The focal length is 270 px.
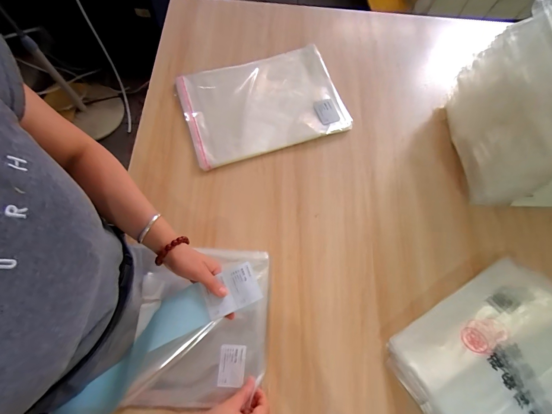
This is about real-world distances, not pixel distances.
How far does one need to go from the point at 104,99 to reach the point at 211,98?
1296 millimetres

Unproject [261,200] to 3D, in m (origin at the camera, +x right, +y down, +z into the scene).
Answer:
(-0.029, -0.014, 0.543)

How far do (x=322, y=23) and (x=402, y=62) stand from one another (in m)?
0.271

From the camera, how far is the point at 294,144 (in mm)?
597

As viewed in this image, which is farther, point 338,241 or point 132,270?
point 338,241

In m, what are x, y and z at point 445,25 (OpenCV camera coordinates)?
(0.488, -0.523, 0.787)

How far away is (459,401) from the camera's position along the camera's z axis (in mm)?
409

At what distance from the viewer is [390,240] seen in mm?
533

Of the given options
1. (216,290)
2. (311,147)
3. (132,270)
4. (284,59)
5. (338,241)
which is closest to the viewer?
(216,290)

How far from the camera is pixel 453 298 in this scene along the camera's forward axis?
48.3 centimetres

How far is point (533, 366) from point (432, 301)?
0.157m

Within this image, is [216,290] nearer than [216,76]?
Yes

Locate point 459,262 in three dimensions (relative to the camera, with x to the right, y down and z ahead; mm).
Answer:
(343, 104, 513)

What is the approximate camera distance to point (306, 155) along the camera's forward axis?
0.591 metres

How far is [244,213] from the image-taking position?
1.756ft

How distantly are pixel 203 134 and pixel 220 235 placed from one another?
221 millimetres

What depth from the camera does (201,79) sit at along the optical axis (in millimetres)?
645

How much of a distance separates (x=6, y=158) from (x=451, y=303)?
0.614 meters

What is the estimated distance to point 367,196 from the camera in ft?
1.862

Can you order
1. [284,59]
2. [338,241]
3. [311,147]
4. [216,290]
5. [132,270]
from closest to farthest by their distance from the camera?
[216,290] < [132,270] < [338,241] < [311,147] < [284,59]

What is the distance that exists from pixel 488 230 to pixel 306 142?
404mm

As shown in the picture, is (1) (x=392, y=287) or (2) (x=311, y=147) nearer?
(1) (x=392, y=287)

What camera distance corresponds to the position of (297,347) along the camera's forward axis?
461 mm
